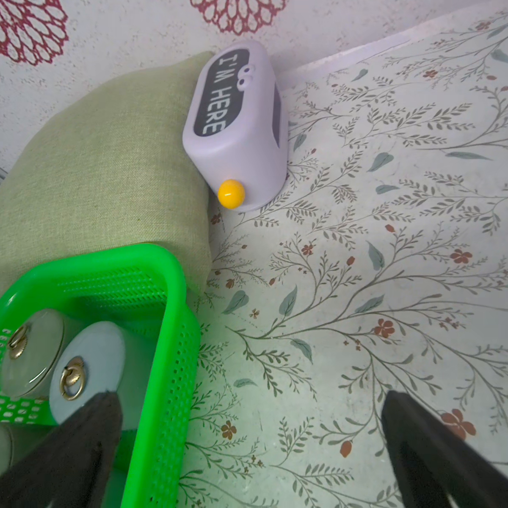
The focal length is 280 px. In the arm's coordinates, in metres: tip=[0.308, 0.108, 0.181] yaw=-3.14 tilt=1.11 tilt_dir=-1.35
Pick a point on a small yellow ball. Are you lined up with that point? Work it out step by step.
Small yellow ball: pixel (230, 193)
Spot straight below the gripper: (340, 439)
Offset right in the image ≈ -0.071 m
Offset up in the image ≈ 0.211 m
Image right, in the arm's axes = (cos(yaw), sin(yaw)) = (cos(-3.14), sin(-3.14)) = (-1.000, -0.002)
Image up, in the arm's axes = (-sin(yaw), cos(yaw)) = (0.002, -1.000)
Move = offset right × image right + offset up × image up = -0.071 × (-1.000, -0.002) + 0.211 × (0.002, -1.000) = (0.071, -0.211) m
Target = tip + move = (0.308, 0.108) + (0.071, -0.211) = (0.379, -0.103) m
Length of the move = √(0.071² + (-0.211)²) = 0.223 m
Lined up (within 0.02 m)? 0.223 ≥ 0.02, so no
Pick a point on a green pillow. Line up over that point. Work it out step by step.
Green pillow: pixel (103, 186)
Spot straight below the gripper: (340, 439)
Offset right in the image ≈ -0.203 m
Offset up in the image ≈ 0.222 m
Image right, in the arm's axes = (cos(yaw), sin(yaw)) = (cos(-3.14), sin(-3.14)) = (-1.000, -0.002)
Image up, in the arm's axes = (-sin(yaw), cos(yaw)) = (0.002, -1.000)
Move = offset right × image right + offset up × image up = -0.203 × (-1.000, -0.002) + 0.222 × (0.002, -1.000) = (0.203, -0.222) m
Target = tip + move = (0.308, 0.108) + (0.203, -0.222) = (0.511, -0.114) m
Length of the move = √(0.203² + (-0.222)²) = 0.301 m
Lined up to begin with (within 0.02 m)? 0.301 ≥ 0.02, so no
